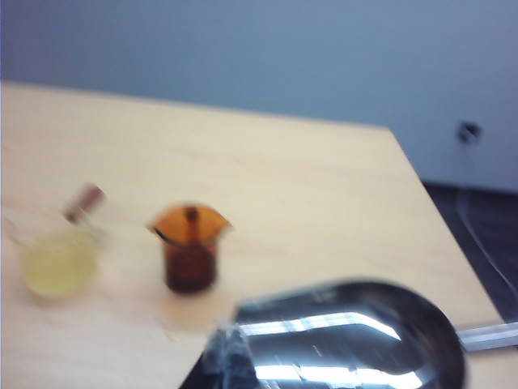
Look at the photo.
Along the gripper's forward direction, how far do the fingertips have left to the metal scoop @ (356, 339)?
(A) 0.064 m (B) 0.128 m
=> B
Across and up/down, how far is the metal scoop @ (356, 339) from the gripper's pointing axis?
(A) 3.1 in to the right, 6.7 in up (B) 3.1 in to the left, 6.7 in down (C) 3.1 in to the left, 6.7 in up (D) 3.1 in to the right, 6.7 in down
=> D
